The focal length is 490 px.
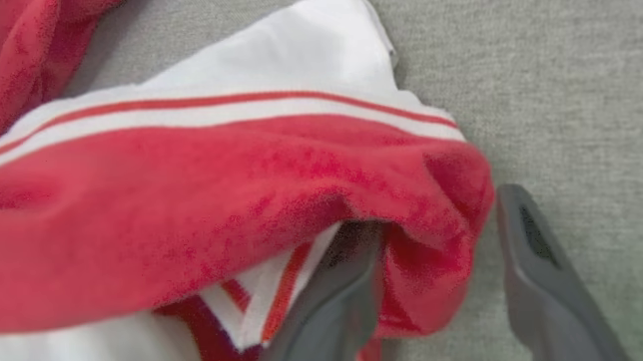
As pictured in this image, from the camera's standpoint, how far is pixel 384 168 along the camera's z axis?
0.093 m

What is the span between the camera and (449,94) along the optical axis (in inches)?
5.34

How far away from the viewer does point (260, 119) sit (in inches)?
4.48

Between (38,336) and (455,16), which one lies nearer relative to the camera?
(38,336)

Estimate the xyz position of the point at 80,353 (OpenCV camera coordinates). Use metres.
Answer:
(-0.045, 0.033, 0.106)

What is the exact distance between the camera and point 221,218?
0.311ft

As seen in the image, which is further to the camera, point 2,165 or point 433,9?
point 433,9

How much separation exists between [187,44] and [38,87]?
6.7 centimetres

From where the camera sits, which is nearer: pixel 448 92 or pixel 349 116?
pixel 349 116

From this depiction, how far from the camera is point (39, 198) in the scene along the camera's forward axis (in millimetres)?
111

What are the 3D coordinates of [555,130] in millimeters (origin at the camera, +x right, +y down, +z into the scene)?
(59, -13, 115)

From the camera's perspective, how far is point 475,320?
4.36 inches

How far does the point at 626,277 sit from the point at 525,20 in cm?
7.7

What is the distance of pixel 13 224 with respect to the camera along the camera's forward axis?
10.1cm

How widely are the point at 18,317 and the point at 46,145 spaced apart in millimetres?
38

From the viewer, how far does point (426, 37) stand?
0.483 feet

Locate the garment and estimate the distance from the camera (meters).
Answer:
[149,195], 0.101 meters

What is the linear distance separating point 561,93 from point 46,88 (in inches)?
8.19
